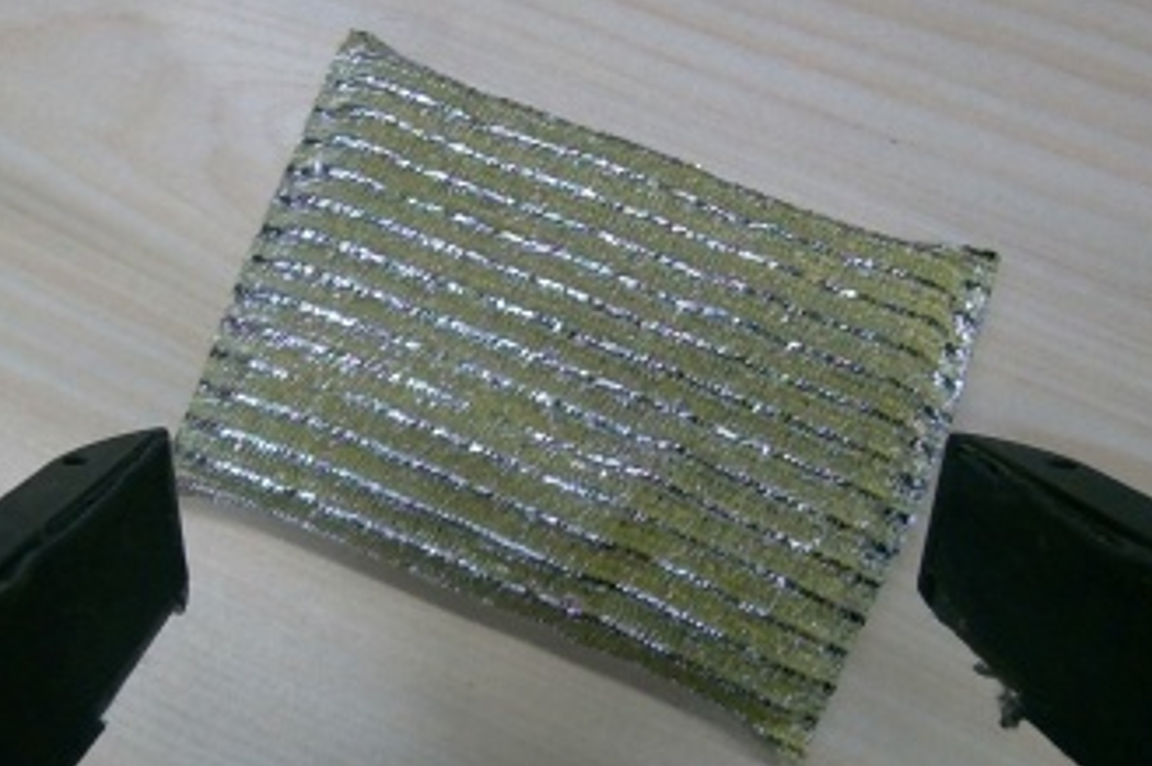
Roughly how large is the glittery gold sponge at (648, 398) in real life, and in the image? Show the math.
True span ≈ 12.2 cm
Edge pixels: (263, 230), (908, 512)
Apparent span = √((908 − 263)² + (512 − 230)²) = 704 px
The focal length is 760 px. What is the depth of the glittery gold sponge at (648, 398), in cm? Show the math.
Distance = focal length × true span / apparent span = 760 × 12.2 / 704 = 13.2 cm
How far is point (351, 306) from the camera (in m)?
0.132
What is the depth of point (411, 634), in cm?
14.1
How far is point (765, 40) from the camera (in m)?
0.154
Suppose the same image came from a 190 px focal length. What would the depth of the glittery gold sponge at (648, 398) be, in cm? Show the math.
Distance = focal length × true span / apparent span = 190 × 12.2 / 704 = 3.3 cm
